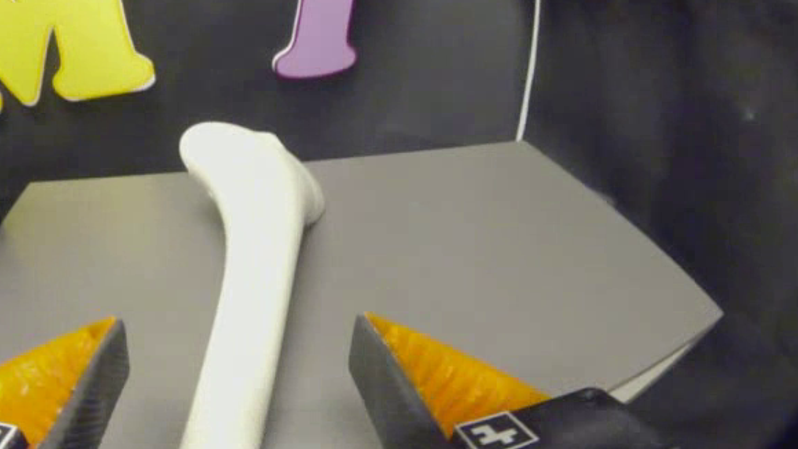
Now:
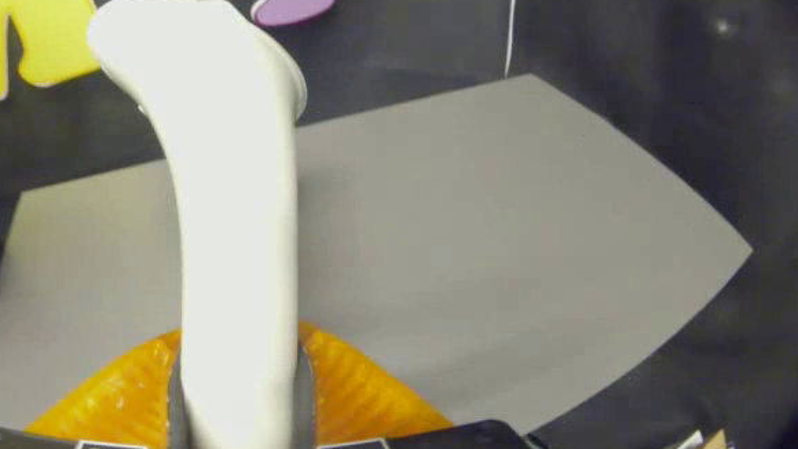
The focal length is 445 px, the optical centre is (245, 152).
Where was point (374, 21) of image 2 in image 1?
[393, 84]
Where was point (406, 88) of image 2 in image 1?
[416, 149]
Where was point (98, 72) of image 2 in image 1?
[123, 98]
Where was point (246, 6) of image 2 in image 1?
[269, 52]
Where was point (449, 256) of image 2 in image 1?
[380, 282]
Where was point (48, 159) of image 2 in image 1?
[64, 167]
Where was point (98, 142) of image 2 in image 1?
[112, 160]
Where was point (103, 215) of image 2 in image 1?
[88, 209]
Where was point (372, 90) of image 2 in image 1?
[381, 147]
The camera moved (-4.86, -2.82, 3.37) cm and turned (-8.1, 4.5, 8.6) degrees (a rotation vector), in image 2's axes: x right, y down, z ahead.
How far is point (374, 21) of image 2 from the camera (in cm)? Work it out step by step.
Match in image 1: (393, 84)
Lens distortion: too large to triangulate
Depth by eye ≈ 67.6 cm
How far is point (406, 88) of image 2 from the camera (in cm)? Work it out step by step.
Match in image 1: (416, 149)
Lens distortion: too large to triangulate
Depth by eye ≈ 76.1 cm
